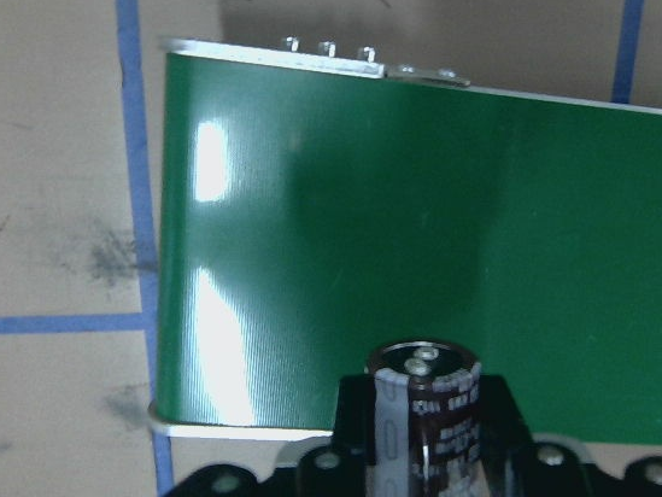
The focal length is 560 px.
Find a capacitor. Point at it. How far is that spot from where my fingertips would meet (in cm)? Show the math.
Where the fingertips would meet: pixel (420, 409), depth ≈ 16.0 cm
Capacitor: pixel (425, 407), depth ≈ 13.6 cm
Ahead = object depth − fingertip depth = 13.6 − 16.0 = -2.4 cm
Right of the fingertips ≈ -0.1 cm
Down from the fingertips ≈ -1.0 cm
Total distance = √(ahead² + right² + down²) = √((-2.4)² + (-0.1)² + (-1.0)²) = 2.6 cm
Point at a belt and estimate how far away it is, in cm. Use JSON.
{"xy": [470, 221], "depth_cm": 22.4}
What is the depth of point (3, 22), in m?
0.255
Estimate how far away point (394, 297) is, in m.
0.229
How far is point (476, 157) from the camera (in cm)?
21.8
